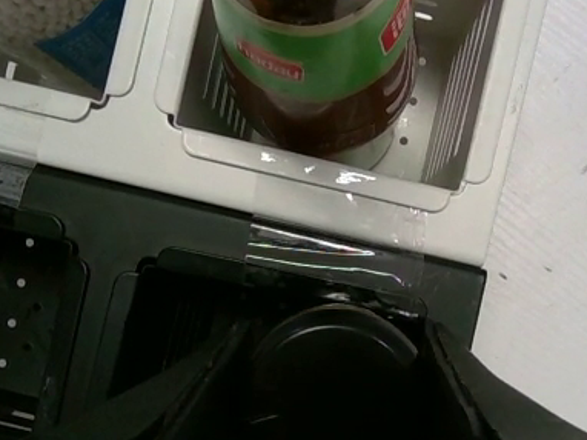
Input: How far is point x=315, y=240 from where the picture was taken? Use centimetres.
Output: 15.2
Input: In this picture, how far from the camera is point x=460, y=217? Use centimetres.
Output: 14.9
Input: farther from camera: point x=449, y=113 than point x=126, y=219? True or false?
Output: true
